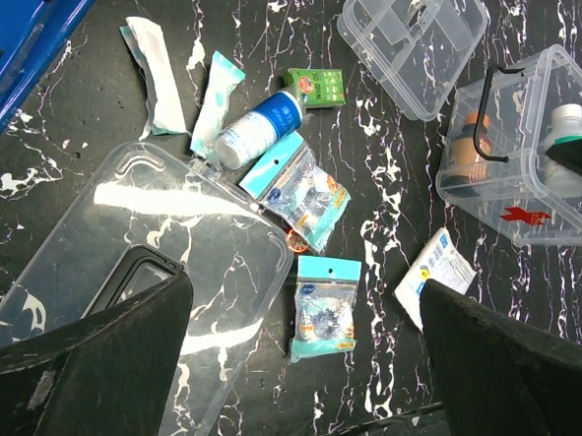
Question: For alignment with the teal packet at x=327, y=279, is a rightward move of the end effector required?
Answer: Yes

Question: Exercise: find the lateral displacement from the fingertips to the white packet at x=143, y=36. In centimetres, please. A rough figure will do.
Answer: Left: 12 cm

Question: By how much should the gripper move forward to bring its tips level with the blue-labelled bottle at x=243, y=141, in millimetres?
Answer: 169 mm

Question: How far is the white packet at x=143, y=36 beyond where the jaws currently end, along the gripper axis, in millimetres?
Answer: 217 mm

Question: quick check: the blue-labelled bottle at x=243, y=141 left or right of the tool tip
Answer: Left

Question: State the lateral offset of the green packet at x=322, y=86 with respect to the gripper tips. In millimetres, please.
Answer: Right: 13 mm

